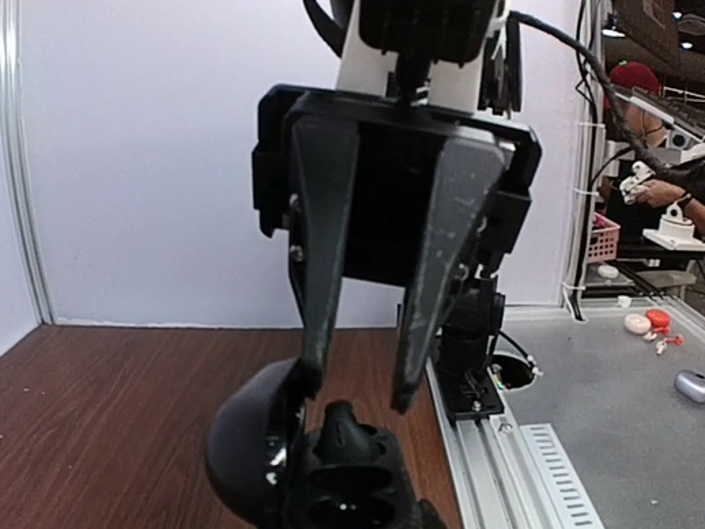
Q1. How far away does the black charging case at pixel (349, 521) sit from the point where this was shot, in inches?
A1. The black charging case at pixel (349, 521) sits about 3 inches away.

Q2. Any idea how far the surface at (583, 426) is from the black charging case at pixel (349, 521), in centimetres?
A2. Just about 50 centimetres.

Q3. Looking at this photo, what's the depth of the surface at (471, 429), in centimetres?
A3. It's roughly 48 centimetres from the lens.

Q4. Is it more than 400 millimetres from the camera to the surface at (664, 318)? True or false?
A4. True

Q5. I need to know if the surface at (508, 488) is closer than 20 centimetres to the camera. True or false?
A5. False

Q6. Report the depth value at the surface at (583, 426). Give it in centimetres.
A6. Around 46 centimetres.

